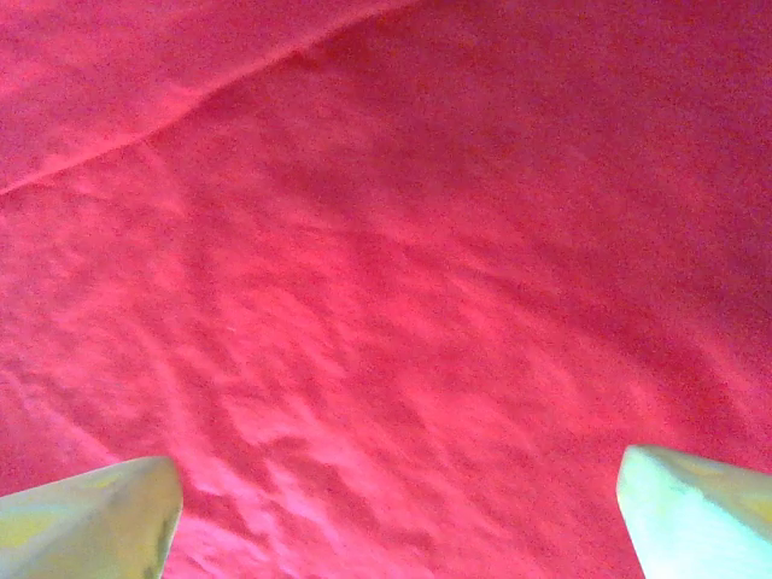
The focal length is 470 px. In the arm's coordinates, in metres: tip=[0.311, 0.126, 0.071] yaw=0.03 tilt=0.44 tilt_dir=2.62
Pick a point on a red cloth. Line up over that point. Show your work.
Red cloth: pixel (370, 262)
Spot straight below the gripper: (465, 372)
Offset right in the picture ≈ -0.030 m
Offset up in the picture ≈ 0.033 m
Picture right, in the arm's axes = (cos(yaw), sin(yaw)) = (cos(0.03), sin(0.03)) = (1.000, 0.030)
Picture up, in the arm's axes = (-sin(yaw), cos(yaw)) = (-0.030, 1.000)
Move = offset right × picture right + offset up × picture up = -0.030 × (1.000, 0.030) + 0.033 × (-0.030, 1.000) = (-0.031, 0.032) m
New position = tip + move = (0.311, 0.126) + (-0.031, 0.032) = (0.280, 0.158) m
Distance to move = √((-0.031)² + 0.032²) = 0.045 m
Already lined up (within 0.02 m)? 0.045 ≥ 0.02, so no
